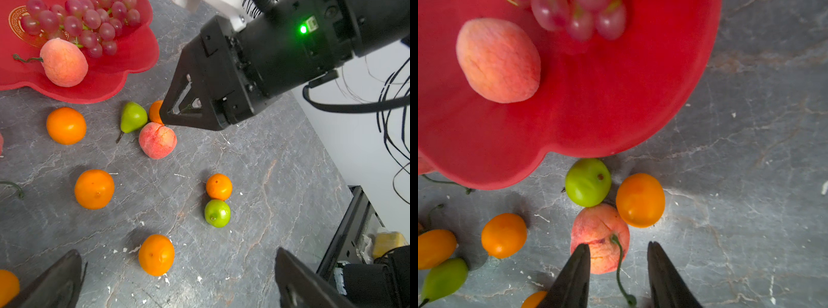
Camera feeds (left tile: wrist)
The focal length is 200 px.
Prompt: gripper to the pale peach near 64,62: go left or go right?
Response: left

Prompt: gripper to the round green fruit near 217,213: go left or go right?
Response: right

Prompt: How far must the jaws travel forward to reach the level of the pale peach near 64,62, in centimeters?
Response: around 14.4 cm

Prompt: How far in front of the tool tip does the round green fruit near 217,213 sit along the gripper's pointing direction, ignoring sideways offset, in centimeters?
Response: around 11.1 cm

